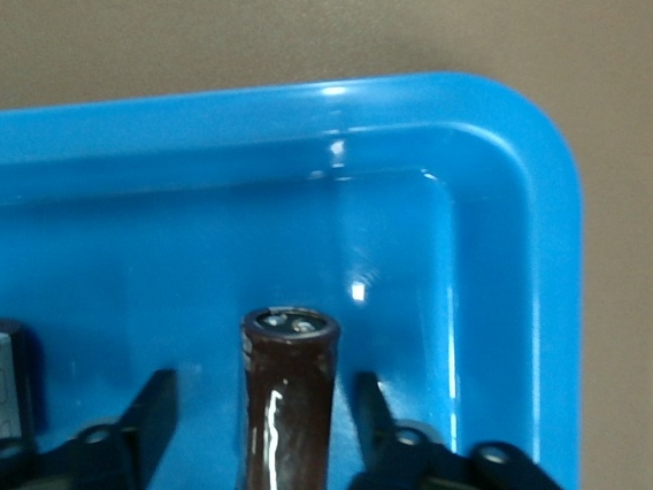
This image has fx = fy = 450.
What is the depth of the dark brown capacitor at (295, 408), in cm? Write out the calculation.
Physical size: about 2.4 cm
Opposite edges: (246, 407), (331, 410)
Size in the image = sqrt((331 - 246)^2 + (410 - 407)^2) = 85 px
Distance = focal length * physical size / size in the image = 450 * 2.4 / 85 = 12.7 cm
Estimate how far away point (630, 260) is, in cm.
14.7
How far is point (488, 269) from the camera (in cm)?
13.2
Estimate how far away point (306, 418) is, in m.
0.121
